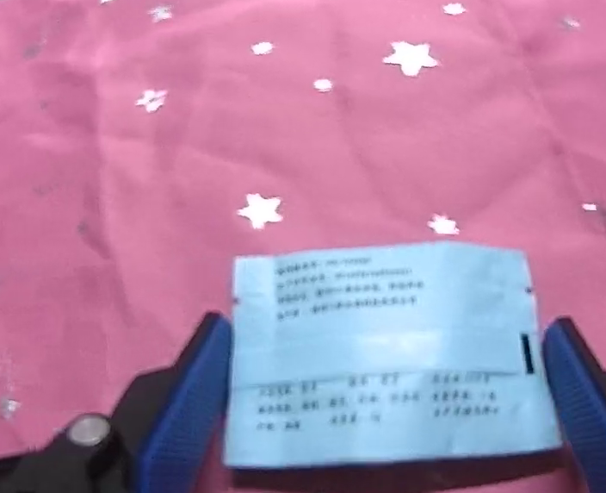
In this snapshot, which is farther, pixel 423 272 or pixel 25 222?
pixel 25 222

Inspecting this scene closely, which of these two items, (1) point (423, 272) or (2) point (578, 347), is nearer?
(2) point (578, 347)

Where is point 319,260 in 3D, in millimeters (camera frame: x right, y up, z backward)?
(4, -3, -126)

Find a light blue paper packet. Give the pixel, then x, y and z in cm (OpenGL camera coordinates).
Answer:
(389, 358), at (1.8, -2.4, -11.2)

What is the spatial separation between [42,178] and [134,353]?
70mm

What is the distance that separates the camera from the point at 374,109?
154 millimetres

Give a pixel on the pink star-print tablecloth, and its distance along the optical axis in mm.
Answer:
[466,103], 150 mm

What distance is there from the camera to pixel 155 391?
3.73 inches

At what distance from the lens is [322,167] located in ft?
0.48

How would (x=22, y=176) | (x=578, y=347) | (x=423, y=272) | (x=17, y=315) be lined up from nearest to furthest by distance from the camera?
1. (x=578, y=347)
2. (x=423, y=272)
3. (x=17, y=315)
4. (x=22, y=176)

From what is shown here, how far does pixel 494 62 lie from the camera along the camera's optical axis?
15.6 centimetres

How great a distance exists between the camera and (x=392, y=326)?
115mm

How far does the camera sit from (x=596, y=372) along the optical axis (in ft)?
0.29

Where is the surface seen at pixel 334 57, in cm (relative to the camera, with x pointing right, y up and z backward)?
(0.9, 6.1, -16.5)

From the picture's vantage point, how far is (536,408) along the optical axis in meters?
0.11

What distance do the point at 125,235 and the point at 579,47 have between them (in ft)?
0.52

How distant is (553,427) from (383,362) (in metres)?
0.04

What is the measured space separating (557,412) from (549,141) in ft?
0.26

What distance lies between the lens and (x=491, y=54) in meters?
0.16
